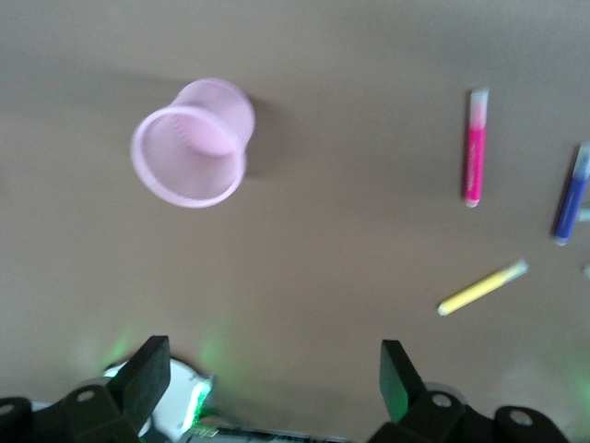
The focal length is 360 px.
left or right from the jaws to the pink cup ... left
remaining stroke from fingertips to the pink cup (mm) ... 226
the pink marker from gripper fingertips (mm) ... 325
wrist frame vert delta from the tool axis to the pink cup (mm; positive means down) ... -131
